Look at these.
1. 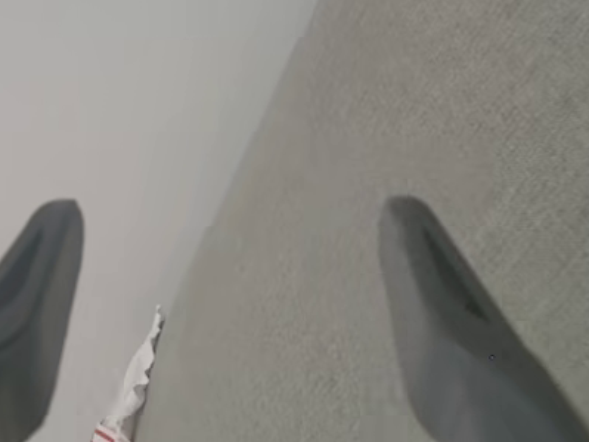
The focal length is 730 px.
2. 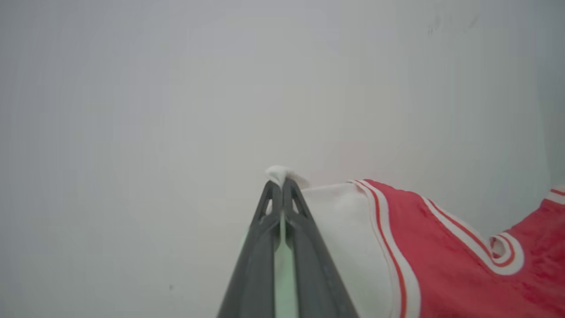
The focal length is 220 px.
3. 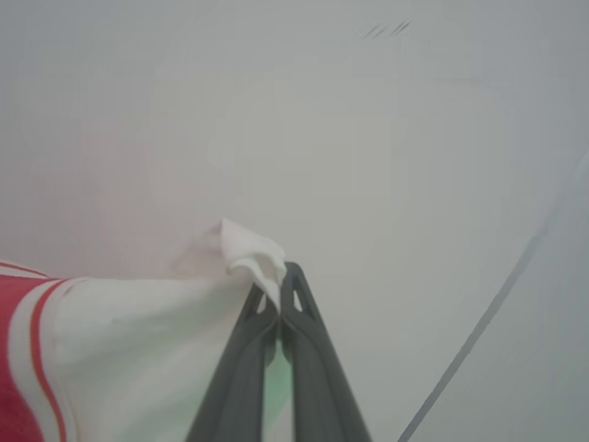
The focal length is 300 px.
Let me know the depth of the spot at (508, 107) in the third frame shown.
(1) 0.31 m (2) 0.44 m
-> (2) 0.44 m
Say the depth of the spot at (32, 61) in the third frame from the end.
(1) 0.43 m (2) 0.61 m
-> (2) 0.61 m
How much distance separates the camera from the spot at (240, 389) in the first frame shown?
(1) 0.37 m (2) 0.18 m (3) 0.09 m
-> (1) 0.37 m
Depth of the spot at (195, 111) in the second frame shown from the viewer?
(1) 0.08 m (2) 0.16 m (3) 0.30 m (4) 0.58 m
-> (3) 0.30 m
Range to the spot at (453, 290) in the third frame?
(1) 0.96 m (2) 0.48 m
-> (2) 0.48 m
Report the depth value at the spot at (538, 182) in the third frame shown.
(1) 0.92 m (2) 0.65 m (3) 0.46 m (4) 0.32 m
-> (3) 0.46 m
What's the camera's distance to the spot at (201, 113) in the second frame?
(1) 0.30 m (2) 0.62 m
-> (1) 0.30 m
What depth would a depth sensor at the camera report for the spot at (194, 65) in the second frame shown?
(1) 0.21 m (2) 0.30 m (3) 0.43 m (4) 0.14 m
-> (2) 0.30 m
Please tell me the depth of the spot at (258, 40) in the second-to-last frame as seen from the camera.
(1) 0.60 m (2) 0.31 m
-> (2) 0.31 m
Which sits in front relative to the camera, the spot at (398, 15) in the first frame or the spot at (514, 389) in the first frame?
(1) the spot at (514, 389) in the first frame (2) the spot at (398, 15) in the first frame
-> (1) the spot at (514, 389) in the first frame
